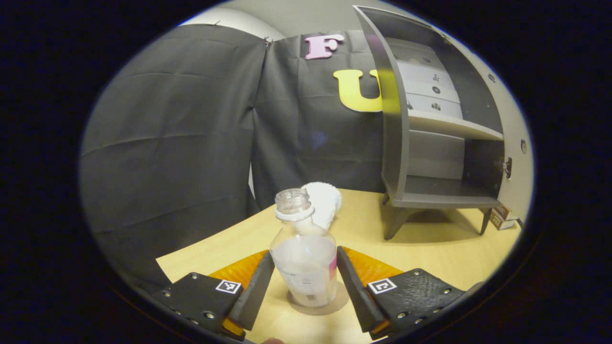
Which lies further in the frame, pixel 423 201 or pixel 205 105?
pixel 205 105

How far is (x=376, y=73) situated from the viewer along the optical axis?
59.2 centimetres

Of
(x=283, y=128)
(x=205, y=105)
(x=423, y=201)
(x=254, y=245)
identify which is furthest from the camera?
(x=283, y=128)

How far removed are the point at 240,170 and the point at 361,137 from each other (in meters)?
0.710

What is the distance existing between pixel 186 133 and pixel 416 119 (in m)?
0.870

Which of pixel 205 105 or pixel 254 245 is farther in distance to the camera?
pixel 205 105

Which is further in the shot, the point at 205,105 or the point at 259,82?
the point at 259,82

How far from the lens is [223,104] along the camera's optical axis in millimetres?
699

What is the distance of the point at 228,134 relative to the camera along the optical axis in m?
0.768

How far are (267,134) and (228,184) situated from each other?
41.4 centimetres

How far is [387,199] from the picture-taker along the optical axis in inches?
21.19

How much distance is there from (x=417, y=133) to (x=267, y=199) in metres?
0.988

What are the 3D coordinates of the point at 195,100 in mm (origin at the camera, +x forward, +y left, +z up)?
(550, 564, 428)

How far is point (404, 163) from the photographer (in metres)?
0.256

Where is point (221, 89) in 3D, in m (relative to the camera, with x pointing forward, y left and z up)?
(0.664, 0.485, 0.552)

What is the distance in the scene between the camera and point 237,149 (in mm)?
840

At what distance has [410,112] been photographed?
23.3 centimetres

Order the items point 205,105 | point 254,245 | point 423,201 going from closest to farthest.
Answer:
point 423,201 → point 254,245 → point 205,105

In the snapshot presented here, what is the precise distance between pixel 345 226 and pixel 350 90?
0.732 m

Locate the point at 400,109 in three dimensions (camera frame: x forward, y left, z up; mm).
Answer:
(238, -192, 146)

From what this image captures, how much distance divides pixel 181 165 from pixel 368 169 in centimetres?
91.2

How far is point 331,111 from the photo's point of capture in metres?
0.725

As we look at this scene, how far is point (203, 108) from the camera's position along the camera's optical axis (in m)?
0.602
